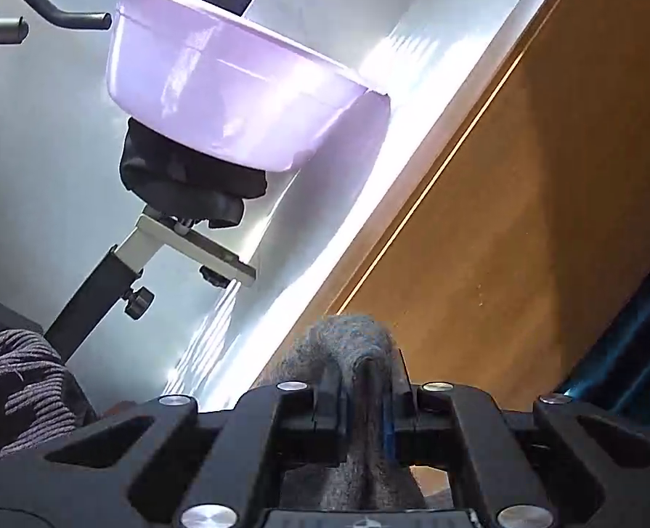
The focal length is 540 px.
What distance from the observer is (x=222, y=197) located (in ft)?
2.309

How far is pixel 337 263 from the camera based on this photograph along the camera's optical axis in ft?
1.857

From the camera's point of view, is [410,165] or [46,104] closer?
[410,165]

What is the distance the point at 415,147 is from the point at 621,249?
0.257 metres

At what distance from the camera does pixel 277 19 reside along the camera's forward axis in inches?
37.35

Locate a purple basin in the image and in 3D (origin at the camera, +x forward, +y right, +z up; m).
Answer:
(233,94), at (0.599, -0.108, 0.195)

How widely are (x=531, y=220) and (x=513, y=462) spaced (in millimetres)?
468

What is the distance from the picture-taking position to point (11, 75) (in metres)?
0.934

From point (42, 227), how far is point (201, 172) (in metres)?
0.582

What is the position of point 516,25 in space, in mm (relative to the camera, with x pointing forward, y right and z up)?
(446, 177, 222)

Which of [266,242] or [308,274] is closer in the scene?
[308,274]

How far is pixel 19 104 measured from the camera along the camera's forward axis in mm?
959

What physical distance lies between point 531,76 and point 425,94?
0.543 ft

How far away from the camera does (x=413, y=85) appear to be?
0.653 metres

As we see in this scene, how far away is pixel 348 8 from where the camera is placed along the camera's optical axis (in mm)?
935

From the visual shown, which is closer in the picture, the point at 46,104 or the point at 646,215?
the point at 646,215

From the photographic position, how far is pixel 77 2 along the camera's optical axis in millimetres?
906

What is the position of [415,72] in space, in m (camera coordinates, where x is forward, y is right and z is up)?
(0.674, 0.117, 0.252)
